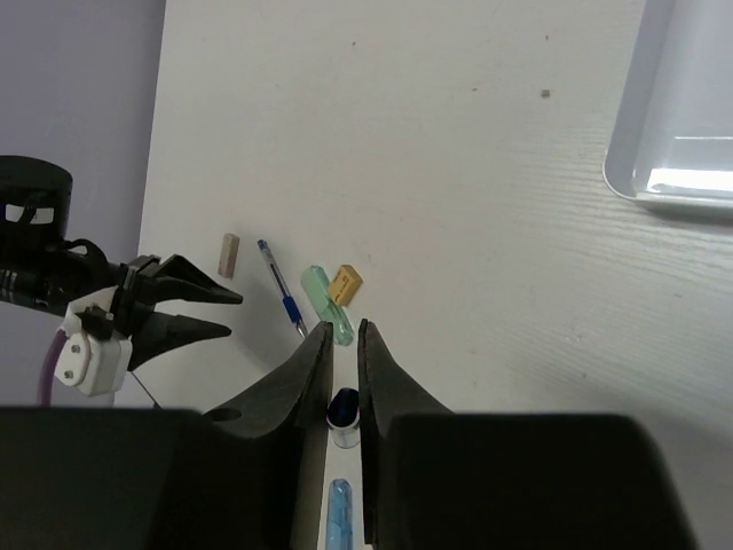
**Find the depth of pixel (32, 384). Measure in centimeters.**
~78.4 centimeters

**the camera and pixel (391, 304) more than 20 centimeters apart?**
yes

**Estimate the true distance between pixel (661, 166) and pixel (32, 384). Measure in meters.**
~0.958 meters

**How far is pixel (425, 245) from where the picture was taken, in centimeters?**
~35.6 centimeters

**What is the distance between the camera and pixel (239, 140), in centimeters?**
~56.4 centimeters

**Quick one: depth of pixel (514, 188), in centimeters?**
~30.4 centimeters

